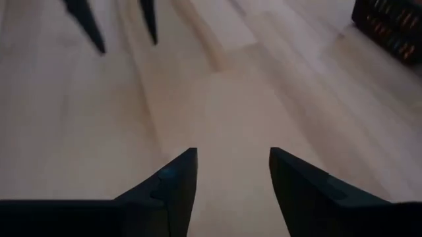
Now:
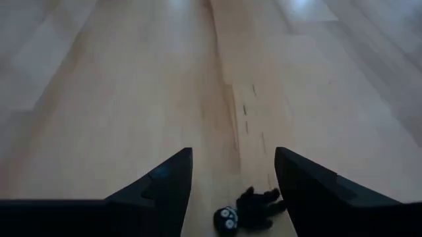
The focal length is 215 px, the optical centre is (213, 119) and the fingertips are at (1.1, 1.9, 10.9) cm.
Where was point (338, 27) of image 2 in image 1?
[258, 51]
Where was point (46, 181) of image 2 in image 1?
out of view
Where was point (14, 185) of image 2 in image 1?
out of view
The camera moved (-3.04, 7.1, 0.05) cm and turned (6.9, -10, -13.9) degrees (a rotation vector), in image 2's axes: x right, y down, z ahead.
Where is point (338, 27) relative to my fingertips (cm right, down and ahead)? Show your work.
In image 1: (258, 51)
Lens distortion: small
Without the rotation = (258, 51) rotated by (-6.9, 10, 13.9) degrees = (310, 93)
Disparity in y = 93 - 27 = 66 px
Pixels from centre = 93 - 119 = -26 px
Depth = (focal length * move down - pixels from centre * move ahead) / disparity = (215 * 7.1 - (-26) * 0.05) / 66 = (1526.5 - (-1.3)) / 66 = 1527.8 / 66 = 23.1 cm
Right of the camera: about 13.6 cm
Down from the camera: about -10.1 cm
From the fingertips = (right, down, depth) - fingertips = (13.6, -10.1, 23.1) - (1.1, 1.9, 10.9) = (12.5, -12.0, 12.2) cm
Between the fingers? no
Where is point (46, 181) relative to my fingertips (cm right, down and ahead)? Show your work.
In image 1: out of view, so can't triangulate
Depth by eye: about 11.9 cm
Right of the camera: about -9.4 cm
Down from the camera: about 3.5 cm
From the fingertips = (right, down, depth) - fingertips = (-9.4, 3.5, 11.9) - (1.1, 1.9, 10.9) = (-10.5, 1.6, 1.0) cm
Between the fingers? no
